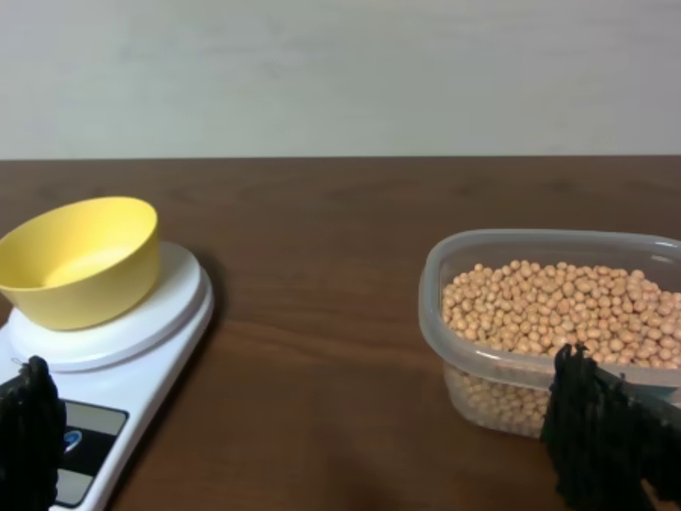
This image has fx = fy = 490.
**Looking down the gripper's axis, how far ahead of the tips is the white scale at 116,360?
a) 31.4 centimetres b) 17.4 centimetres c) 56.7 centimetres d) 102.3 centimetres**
b) 17.4 centimetres

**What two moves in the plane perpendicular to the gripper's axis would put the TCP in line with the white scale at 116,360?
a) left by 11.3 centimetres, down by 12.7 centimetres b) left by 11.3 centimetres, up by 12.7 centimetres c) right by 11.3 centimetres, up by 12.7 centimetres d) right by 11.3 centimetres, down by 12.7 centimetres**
a) left by 11.3 centimetres, down by 12.7 centimetres

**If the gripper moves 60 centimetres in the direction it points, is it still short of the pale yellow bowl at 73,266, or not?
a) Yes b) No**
b) No

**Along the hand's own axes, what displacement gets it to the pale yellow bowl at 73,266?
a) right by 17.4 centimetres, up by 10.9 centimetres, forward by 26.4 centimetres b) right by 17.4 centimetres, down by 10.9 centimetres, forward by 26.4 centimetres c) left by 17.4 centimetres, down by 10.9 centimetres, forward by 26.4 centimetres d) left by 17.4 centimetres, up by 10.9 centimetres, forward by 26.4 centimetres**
c) left by 17.4 centimetres, down by 10.9 centimetres, forward by 26.4 centimetres

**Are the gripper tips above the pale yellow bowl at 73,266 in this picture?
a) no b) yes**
a) no

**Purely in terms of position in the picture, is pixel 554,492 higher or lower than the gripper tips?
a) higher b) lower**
b) lower

